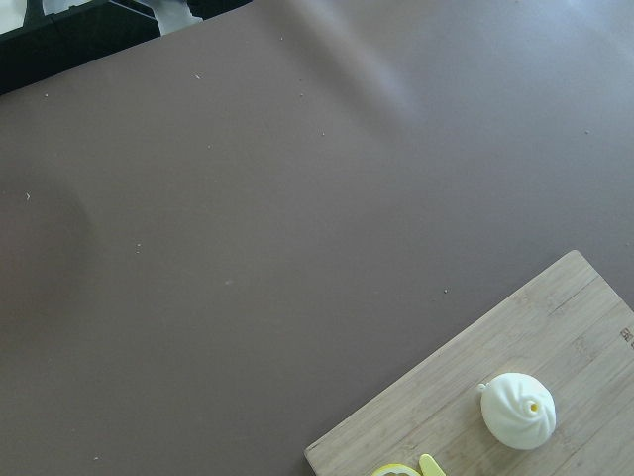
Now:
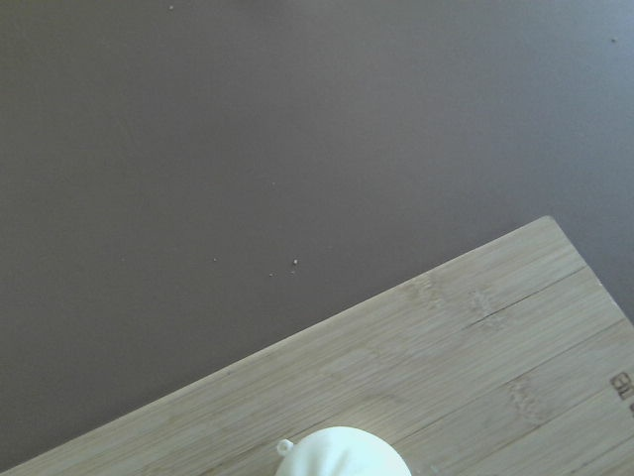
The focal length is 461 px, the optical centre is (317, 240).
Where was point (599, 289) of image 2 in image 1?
[607, 286]
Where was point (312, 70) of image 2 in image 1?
[423, 171]
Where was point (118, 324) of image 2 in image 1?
[362, 339]
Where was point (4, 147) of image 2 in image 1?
[255, 240]
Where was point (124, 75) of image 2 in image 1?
[312, 185]
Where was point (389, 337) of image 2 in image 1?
[512, 326]
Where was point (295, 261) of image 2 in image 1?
[445, 290]
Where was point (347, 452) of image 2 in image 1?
[520, 383]
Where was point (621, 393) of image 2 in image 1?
[626, 338]
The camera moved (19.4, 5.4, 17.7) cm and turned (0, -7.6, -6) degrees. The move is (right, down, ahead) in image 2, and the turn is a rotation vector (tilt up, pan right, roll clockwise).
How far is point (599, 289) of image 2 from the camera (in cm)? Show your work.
In image 1: (607, 286)
Lens distortion: small
With the camera's turn undone = (607, 286) rotated by (0, 7.6, 6) degrees = (693, 327)
Parallax in x = 693 − 599 = 94 px
Pixels from centre = 693 − 317 = 376 px
Depth = (focal length × move right − pixels from centre × move ahead) / parallax = (461 × 19.4 − 376 × 17.7) / 94 = (8943.4 − 6655.2) / 94 = 2288.2 / 94 = 24.3 cm
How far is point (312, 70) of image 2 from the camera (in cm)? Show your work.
In image 1: (423, 171)
Lens distortion: small
With the camera's turn undone = (423, 171) rotated by (0, 7.6, 6) degrees = (497, 183)
Parallax in x = 497 − 312 = 185 px
Pixels from centre = 497 − 317 = 180 px
Depth = (focal length × move right − pixels from centre × move ahead) / parallax = (461 × 19.4 − 180 × 17.7) / 185 = (8943.4 − 3186) / 185 = 5757.4 / 185 = 31.1 cm
